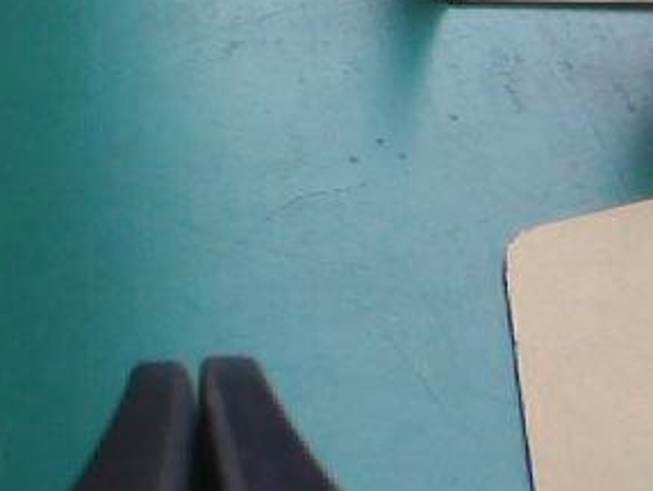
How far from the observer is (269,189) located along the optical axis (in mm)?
377

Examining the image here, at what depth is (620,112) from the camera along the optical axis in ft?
1.344

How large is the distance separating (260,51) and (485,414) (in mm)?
177

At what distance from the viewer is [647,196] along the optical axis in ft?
1.250

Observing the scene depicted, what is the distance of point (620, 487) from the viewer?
0.306 metres

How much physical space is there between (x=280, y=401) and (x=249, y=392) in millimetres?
212

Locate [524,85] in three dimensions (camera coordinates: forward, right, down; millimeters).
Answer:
(420, 72, -59)

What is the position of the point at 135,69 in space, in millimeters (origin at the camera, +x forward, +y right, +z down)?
(420, -72, -67)

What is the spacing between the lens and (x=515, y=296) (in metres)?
0.349

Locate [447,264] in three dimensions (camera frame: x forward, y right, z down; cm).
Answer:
(35.7, 3.7, 0.6)

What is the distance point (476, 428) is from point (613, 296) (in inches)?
2.58

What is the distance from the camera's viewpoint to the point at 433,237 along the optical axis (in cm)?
36.4

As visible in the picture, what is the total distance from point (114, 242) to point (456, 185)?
0.114 m

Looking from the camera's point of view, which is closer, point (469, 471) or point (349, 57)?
point (469, 471)

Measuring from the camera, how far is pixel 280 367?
0.327 metres

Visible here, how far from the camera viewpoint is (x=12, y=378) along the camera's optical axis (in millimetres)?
320

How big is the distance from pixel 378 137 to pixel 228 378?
11.47 inches

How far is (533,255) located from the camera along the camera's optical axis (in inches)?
14.16

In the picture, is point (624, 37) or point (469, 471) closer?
point (469, 471)

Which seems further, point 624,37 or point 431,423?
point 624,37

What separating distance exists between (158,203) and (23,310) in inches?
2.35
